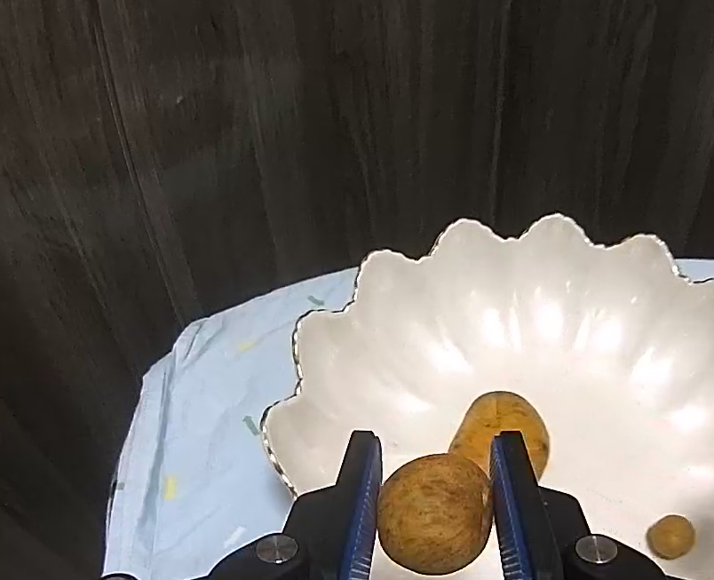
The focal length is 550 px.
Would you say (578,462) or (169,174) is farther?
(169,174)

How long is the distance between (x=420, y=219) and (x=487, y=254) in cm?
30.9

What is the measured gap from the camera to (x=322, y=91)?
0.458 metres

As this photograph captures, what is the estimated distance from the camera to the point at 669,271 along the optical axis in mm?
297

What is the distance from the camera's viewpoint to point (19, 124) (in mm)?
304

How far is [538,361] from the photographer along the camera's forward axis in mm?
324

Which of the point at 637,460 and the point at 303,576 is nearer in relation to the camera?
the point at 303,576

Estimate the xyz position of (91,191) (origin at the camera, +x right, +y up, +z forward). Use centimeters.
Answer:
(-19.7, 7.2, 36.5)

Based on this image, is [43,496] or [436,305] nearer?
[436,305]

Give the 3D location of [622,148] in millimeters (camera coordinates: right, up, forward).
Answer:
(278, 154, 519)

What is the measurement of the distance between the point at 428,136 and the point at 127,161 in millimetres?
323

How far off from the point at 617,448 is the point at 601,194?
1.250 feet

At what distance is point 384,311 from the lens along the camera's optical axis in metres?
0.307

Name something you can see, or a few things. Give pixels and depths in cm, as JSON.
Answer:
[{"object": "white scalloped bowl", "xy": [619, 326], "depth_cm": 31.6}, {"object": "round brown speckled fruit", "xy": [432, 525], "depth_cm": 9.6}]

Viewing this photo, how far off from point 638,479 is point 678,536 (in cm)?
4.8

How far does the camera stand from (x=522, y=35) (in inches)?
21.71

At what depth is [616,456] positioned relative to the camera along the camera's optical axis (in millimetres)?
269

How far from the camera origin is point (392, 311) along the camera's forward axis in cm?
30.9
